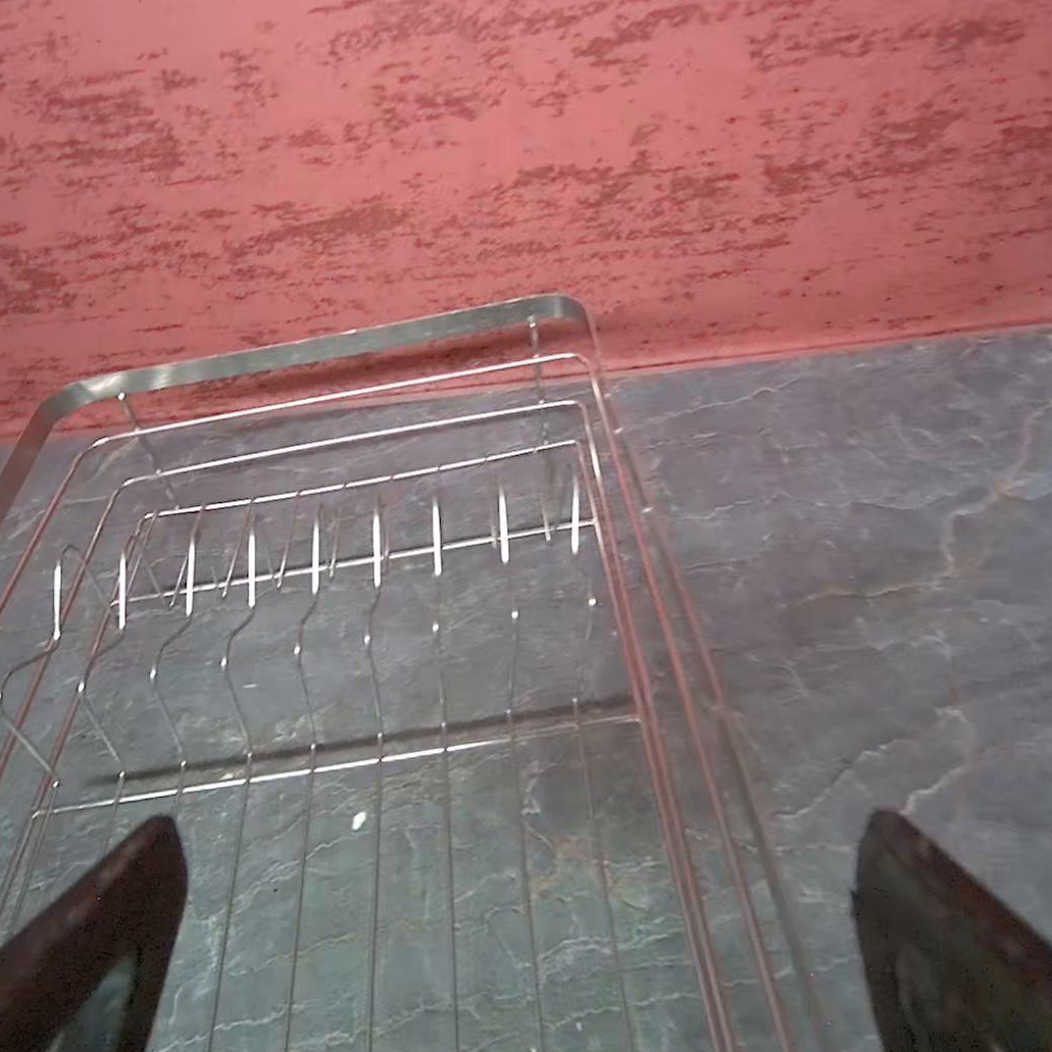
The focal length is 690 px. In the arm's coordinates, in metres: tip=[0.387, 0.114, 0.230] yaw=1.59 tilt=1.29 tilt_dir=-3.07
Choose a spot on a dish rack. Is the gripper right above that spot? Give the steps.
Dish rack: at (340, 635)
Going straight down, the gripper lands: below the image
Offset right in the image ≈ -0.126 m
Offset up in the image ≈ 0.188 m
Image right, in the arm's axes = (cos(yaw), sin(yaw)) = (cos(1.59), sin(1.59)) = (-0.019, 1.000)
Image up, in the arm's axes = (-sin(yaw), cos(yaw)) = (-1.000, -0.019)
Move = offset right × image right + offset up × image up = -0.126 × (-0.019, 1.000) + 0.188 × (-1.000, -0.019) = (-0.186, -0.130) m
Target = tip + move = (0.387, 0.114) + (-0.186, -0.130) = (0.201, -0.016) m
Length of the move = √((-0.186)² + (-0.130)²) = 0.227 m
Lined up (within 0.02 m)? 0.227 ≥ 0.02, so no
